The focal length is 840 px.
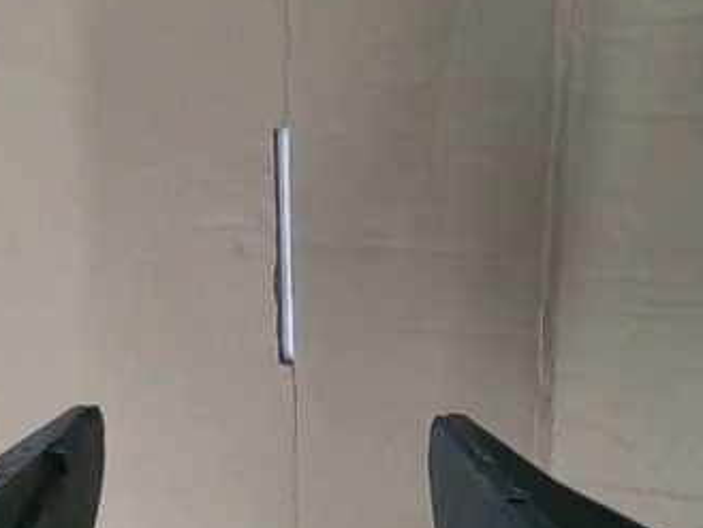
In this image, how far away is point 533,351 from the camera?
0.650 feet

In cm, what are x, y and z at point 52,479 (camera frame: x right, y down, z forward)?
(-4.2, 3.0, 11.2)

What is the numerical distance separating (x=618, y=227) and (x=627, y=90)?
2.9 centimetres

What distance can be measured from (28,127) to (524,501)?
17.5cm

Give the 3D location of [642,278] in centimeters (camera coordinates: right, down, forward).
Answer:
(6.3, 0.4, 18.9)

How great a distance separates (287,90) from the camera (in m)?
0.202

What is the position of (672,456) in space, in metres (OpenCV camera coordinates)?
(0.073, 0.044, 0.194)

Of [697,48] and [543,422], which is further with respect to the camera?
[543,422]

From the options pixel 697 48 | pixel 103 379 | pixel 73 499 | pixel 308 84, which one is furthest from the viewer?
pixel 103 379

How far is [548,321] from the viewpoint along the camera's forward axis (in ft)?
0.643

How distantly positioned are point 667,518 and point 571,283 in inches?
2.29

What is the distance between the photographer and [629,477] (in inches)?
7.78

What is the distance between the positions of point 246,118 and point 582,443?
11.1 cm

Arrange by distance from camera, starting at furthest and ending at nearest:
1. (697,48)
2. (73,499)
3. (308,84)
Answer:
(308,84) → (697,48) → (73,499)

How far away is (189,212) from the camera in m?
0.215

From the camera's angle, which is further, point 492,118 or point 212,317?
point 212,317

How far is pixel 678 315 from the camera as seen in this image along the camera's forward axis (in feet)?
0.618

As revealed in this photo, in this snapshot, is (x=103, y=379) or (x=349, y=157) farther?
(x=103, y=379)

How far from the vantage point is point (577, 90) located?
18.5 cm

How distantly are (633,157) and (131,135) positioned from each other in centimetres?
12.1

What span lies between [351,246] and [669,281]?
72mm

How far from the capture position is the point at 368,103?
19.7cm

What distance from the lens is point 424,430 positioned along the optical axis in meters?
0.208
